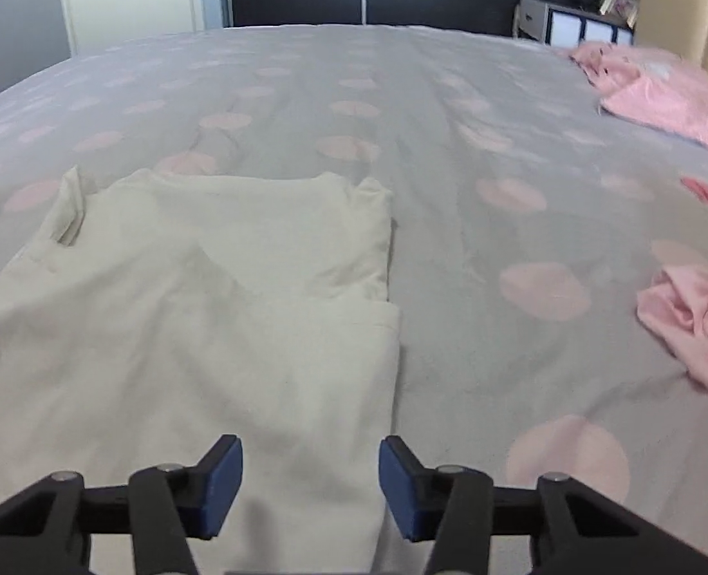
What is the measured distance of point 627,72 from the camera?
0.84 meters

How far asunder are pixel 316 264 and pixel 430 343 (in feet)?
0.34

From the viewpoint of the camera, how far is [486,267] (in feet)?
1.13

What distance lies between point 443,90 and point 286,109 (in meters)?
0.27

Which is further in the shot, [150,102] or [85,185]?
[150,102]

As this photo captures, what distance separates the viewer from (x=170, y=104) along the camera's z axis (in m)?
0.67

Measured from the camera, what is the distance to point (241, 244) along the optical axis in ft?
1.17

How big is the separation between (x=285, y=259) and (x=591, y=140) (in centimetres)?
50.5

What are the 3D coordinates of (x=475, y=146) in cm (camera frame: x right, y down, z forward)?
(14.3, -16.6, 53.8)

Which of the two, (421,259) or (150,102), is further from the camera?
(150,102)

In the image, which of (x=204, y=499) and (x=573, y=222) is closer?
(x=204, y=499)

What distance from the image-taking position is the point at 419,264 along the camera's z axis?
0.35m

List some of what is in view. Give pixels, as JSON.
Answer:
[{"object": "white shirt", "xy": [206, 310]}]

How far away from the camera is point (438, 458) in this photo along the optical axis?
218 mm

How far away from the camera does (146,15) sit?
7.003 ft

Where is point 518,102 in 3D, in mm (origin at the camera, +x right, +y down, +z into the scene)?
(271, -306, 720)

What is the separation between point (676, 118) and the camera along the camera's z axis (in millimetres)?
717

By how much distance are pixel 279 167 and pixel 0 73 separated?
7.352 feet
